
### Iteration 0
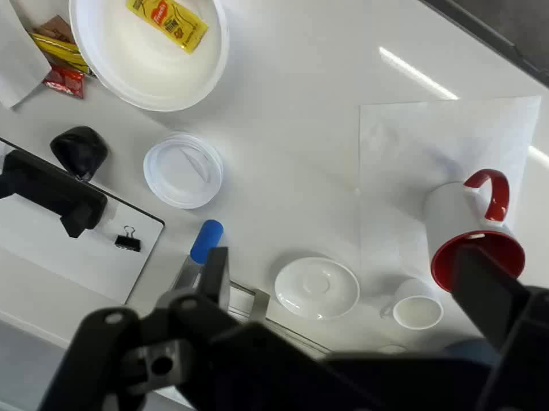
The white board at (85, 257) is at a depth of 26 inches.

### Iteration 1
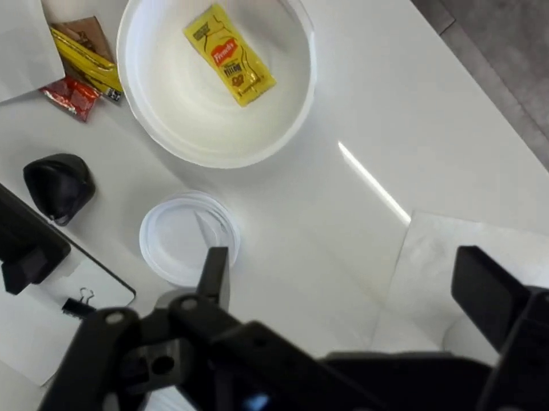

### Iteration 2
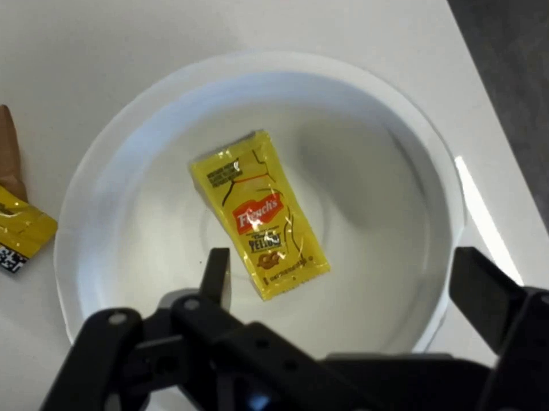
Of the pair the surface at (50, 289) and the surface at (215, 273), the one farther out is the surface at (50, 289).

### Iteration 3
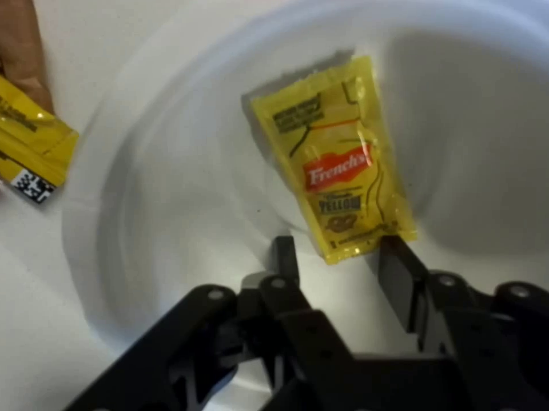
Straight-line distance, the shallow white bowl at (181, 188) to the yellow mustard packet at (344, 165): 2 inches.
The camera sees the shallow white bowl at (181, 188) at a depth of 6 inches.
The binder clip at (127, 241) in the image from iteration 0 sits 24 inches from the camera.
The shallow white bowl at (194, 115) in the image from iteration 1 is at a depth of 15 inches.
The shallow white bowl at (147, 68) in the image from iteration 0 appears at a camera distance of 18 inches.
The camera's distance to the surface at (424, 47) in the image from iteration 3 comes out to 6 inches.
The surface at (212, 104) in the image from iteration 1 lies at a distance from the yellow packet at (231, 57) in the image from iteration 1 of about 2 inches.
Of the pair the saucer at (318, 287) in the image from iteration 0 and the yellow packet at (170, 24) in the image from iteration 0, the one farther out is the saucer.
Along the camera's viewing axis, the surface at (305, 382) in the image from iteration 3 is 3 inches out.
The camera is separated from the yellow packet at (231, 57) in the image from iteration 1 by 14 inches.
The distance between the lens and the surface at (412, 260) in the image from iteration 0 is 23 inches.
